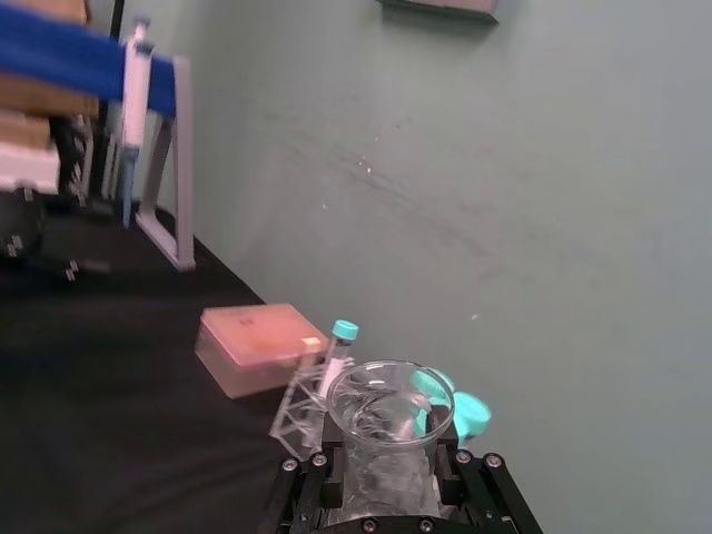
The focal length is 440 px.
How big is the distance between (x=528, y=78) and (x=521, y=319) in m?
0.364

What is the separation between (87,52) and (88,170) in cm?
126.9

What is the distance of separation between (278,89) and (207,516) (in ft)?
3.042

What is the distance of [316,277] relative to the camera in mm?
961

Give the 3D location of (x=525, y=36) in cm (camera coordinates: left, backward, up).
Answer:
(-25.5, -64.9, 34.7)

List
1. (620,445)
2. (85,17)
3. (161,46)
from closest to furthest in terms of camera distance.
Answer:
1. (620,445)
2. (161,46)
3. (85,17)

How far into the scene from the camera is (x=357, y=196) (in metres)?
0.877

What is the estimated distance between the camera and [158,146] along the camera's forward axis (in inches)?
25.68

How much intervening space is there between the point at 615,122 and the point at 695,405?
0.373 meters

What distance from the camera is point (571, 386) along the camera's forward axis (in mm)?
628

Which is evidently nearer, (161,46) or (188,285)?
(188,285)

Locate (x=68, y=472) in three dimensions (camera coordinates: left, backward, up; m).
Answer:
(0.205, -0.310, -0.146)

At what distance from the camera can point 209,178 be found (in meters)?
1.233

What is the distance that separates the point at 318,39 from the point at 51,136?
1.242 metres

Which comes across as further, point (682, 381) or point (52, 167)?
point (52, 167)

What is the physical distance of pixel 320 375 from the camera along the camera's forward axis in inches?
15.73

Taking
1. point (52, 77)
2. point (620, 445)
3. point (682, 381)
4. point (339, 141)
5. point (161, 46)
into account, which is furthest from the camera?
point (161, 46)

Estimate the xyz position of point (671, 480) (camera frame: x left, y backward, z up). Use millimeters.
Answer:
(-403, -554, -271)

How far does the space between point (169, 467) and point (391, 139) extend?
0.656 m

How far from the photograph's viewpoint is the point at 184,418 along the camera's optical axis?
39.1 cm

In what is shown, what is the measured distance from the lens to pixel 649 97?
21.78 inches

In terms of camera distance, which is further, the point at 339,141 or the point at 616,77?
the point at 339,141

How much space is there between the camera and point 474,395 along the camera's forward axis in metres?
0.727
